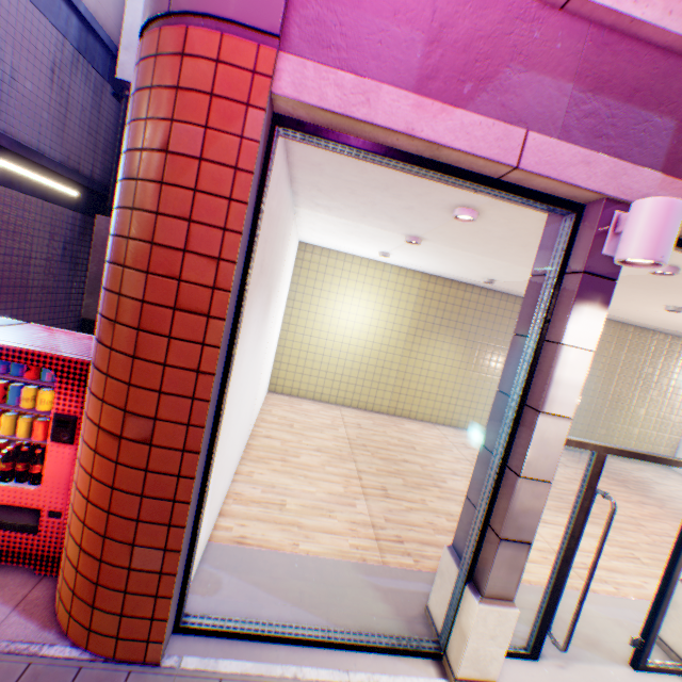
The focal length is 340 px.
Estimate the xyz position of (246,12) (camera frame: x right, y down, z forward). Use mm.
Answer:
(-574, -2000, 2074)

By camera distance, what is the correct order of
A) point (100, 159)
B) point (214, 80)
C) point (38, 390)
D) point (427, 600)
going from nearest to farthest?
point (214, 80)
point (38, 390)
point (427, 600)
point (100, 159)

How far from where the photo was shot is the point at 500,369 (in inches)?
420

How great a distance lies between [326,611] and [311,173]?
4680 millimetres

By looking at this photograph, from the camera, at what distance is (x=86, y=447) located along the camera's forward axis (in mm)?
2576

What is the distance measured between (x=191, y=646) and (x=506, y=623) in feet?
8.81

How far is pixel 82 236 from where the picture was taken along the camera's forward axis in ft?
25.4

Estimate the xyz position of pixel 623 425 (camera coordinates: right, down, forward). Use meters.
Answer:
(9.45, 2.83, 11.39)

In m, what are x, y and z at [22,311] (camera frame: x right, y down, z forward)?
(-6.11, -0.56, 6.55)

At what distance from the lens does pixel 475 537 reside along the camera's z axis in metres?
3.09

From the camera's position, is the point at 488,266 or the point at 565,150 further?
the point at 488,266

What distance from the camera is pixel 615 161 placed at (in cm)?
248

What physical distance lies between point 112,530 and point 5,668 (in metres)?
1.18

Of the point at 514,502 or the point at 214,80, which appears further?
the point at 514,502

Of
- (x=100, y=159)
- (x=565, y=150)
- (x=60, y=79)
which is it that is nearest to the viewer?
(x=565, y=150)

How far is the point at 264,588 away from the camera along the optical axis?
3523 mm

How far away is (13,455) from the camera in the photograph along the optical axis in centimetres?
303

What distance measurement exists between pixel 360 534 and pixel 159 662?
268 cm

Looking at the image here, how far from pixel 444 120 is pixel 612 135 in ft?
4.13

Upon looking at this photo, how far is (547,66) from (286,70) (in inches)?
70.4

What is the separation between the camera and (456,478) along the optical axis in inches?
281

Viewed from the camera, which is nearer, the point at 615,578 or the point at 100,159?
the point at 615,578

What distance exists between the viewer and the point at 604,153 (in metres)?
2.47
